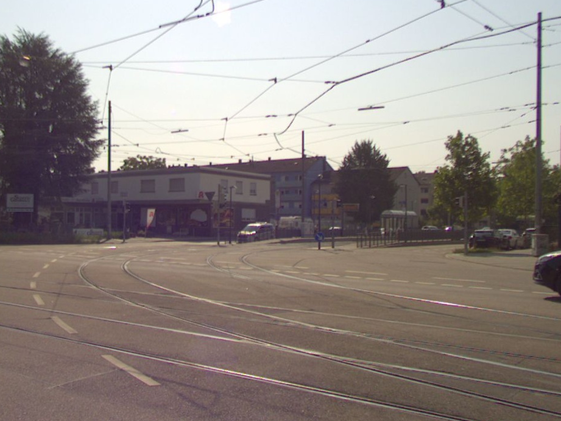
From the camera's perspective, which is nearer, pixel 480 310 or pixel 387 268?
pixel 480 310

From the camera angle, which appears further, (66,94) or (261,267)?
(66,94)

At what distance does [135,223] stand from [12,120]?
70.1 ft

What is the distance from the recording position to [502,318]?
36.8ft

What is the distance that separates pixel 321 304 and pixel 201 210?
52.1 meters

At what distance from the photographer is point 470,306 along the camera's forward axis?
41.9 ft

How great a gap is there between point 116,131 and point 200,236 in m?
17.2

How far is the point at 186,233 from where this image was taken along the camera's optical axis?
6502cm

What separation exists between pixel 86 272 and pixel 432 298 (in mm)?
10346

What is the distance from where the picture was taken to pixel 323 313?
10875 mm

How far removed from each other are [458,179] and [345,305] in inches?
1183

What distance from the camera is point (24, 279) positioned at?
1543 centimetres

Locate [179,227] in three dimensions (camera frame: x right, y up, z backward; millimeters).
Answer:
(-11018, -1809, -65530)

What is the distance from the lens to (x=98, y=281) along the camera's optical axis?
1534 centimetres

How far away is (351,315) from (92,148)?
49.5m

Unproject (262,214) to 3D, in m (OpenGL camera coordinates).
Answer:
(-2.33, -0.45, -72.23)

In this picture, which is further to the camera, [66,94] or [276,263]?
[66,94]

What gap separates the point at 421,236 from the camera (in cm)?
5385

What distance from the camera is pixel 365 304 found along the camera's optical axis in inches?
479

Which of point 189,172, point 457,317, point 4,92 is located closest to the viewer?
point 457,317

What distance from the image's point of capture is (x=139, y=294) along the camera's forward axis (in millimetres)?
12792

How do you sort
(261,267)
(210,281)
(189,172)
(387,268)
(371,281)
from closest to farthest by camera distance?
(210,281) → (371,281) → (261,267) → (387,268) → (189,172)

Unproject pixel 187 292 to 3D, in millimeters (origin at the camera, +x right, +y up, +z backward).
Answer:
(-2070, -1786, -13466)
